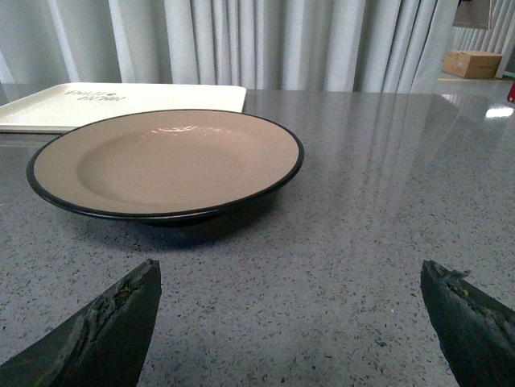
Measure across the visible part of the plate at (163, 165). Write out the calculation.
True size ≈ 20.5 cm
Opposite edges: (27, 166), (300, 166)
Size in the image = 300 − 27 = 273 px
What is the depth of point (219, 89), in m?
0.67
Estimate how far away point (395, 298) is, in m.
0.20
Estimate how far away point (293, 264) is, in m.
0.22
